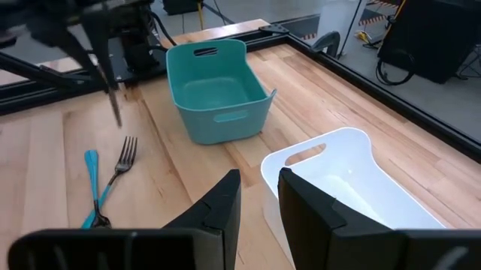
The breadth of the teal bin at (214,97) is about 15.1 centimetres.
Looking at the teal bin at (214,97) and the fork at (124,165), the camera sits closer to the fork.
